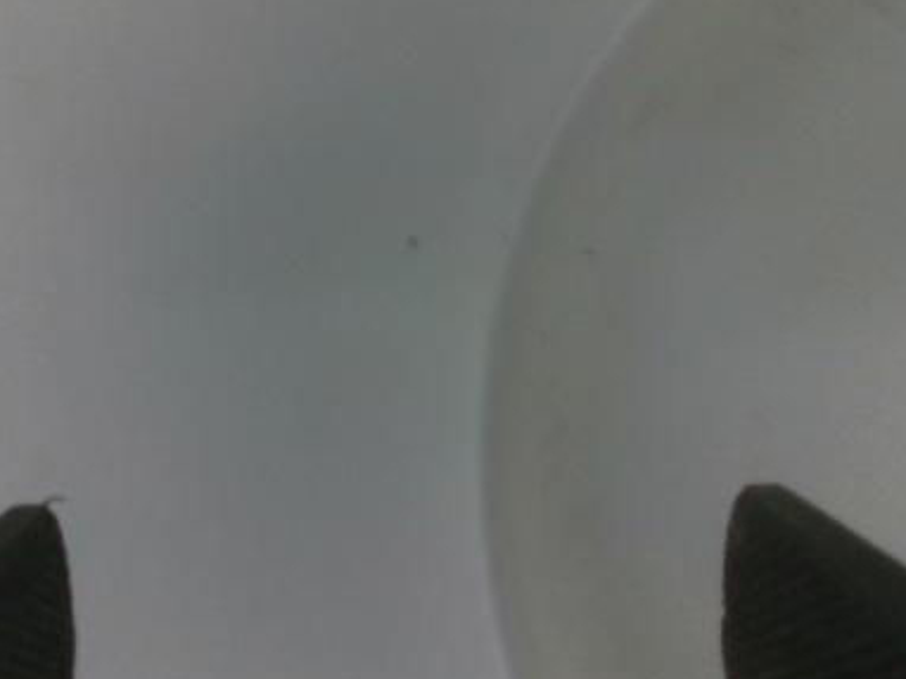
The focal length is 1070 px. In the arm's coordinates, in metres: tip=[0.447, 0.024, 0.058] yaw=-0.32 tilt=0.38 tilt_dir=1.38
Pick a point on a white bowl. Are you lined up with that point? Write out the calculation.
White bowl: at (836, 281)
Going straight down, the gripper lands at: (411, 487)
Gap right in the picture ≈ 0.065 m
Gap up in the picture ≈ 0.029 m
Picture right, in the arm's axes = (cos(yaw), sin(yaw)) = (cos(-0.32), sin(-0.32)) = (0.949, -0.315)
Picture up, in the arm's axes = (-sin(yaw), cos(yaw)) = (0.315, 0.949)
Move = gap right * picture right + gap up * picture up = 0.065 * (0.949, -0.315) + 0.029 * (0.315, 0.949) = (0.071, 0.007) m
Target = tip + move = (0.447, 0.024) + (0.071, 0.007) = (0.518, 0.031) m
Distance to move = sqrt(0.071^2 + 0.007^2) = 0.071 m
Lined up (within 0.02 m)? 0.071 >= 0.02, so no
